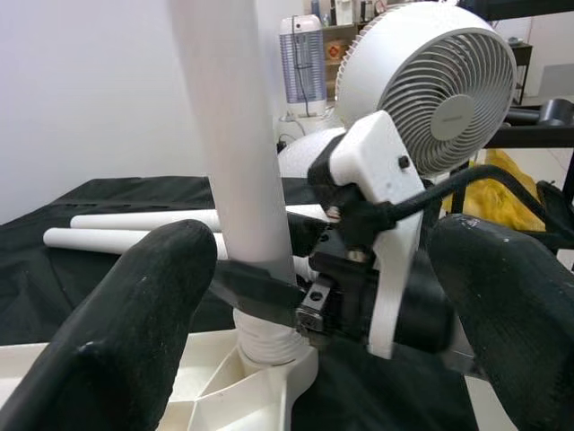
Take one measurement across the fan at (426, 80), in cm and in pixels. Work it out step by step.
True span ≈ 24.5 cm
Edge pixels: (358, 36), (498, 127)
Apparent span = √((498 − 358)² + (127 − 36)²) = 167 px
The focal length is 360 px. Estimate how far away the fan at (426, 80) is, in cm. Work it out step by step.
Distance from the camera = focal length × true span ÷ apparent span = 360 × 24.5 ÷ 167 = 52.8 cm
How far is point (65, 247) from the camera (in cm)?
44.8
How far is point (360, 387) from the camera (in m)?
0.250
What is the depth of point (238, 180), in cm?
19.0
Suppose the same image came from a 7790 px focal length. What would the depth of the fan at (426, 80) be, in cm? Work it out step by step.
Distance from the camera = focal length × true span ÷ apparent span = 7790 × 24.5 ÷ 167 = 1142.8 cm
